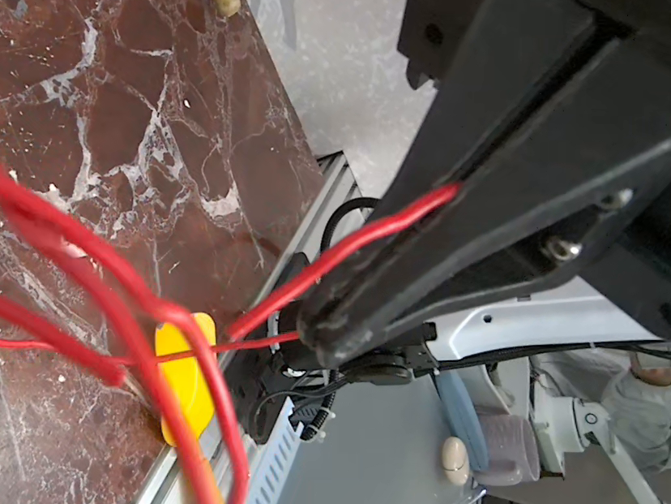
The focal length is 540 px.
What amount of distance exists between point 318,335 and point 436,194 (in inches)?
1.38

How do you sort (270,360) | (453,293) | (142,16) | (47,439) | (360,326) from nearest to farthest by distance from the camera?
(360,326) < (453,293) < (47,439) < (142,16) < (270,360)

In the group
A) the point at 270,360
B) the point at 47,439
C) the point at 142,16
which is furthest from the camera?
the point at 270,360

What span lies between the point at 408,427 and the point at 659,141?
2.356 ft

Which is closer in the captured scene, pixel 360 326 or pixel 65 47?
pixel 360 326

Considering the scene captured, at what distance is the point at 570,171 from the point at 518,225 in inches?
0.48

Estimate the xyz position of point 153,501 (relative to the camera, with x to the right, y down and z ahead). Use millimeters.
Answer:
(-127, 164, 367)

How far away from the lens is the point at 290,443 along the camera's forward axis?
0.529 meters

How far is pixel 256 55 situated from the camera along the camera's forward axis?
623mm

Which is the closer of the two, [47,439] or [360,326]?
[360,326]

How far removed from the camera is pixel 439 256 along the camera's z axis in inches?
4.56

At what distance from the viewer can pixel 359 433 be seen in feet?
2.172

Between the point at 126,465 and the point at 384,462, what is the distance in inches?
16.26

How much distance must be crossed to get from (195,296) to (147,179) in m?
0.100

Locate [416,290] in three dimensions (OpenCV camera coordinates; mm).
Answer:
(14, 7, 118)

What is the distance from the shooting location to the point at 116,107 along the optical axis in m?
0.400

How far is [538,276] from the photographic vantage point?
0.152 m

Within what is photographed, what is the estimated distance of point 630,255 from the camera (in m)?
0.157

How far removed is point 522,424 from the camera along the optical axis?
0.977 meters

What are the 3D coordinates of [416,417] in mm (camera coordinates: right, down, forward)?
(99, 212, 821)

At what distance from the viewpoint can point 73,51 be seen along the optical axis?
0.367 m

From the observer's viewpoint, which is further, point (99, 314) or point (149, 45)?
point (149, 45)

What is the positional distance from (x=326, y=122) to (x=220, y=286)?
1.183 feet
